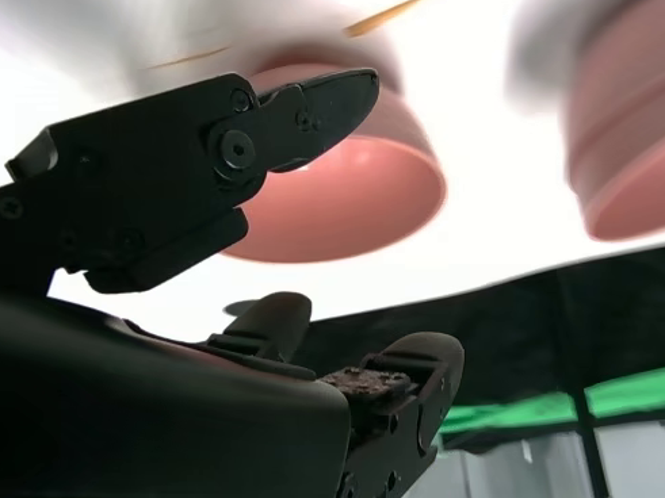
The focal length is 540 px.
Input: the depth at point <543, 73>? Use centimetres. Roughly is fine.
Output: 26 centimetres
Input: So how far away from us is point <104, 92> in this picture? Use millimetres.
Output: 238 millimetres
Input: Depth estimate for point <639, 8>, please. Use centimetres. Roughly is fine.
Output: 22 centimetres
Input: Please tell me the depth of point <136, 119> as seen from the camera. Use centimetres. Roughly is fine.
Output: 8 centimetres
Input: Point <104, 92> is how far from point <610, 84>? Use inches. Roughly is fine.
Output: 8 inches
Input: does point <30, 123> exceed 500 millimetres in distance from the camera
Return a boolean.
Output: False
